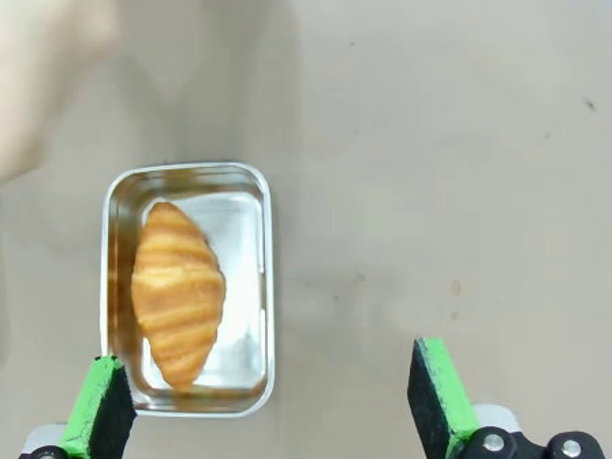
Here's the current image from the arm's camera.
- Measure how far point (73, 242) and point (70, 384) are from each other. Use cm. A rough figure will do.
- It's about 13 centimetres.
- What's the camera depth reading for point (165, 246)? Use cm. A rough figure will do.
- About 36 centimetres from the camera.
- What's the distance from my viewpoint to point (56, 377)? Use cm. A rough figure will do.
- Looks like 39 centimetres.
- In this picture, how far from the camera is point (573, 329)? Use cm. A rough figure will do.
- Maybe 38 centimetres.
- Estimate, in the real 3D scene, the distance from point (334, 66) to point (573, 329). Use cm. A rough figure will do.
- Straight line: 31 centimetres.
- Point (73, 242) — depth? Use cm. A rough figure will do.
- I'd estimate 41 centimetres.
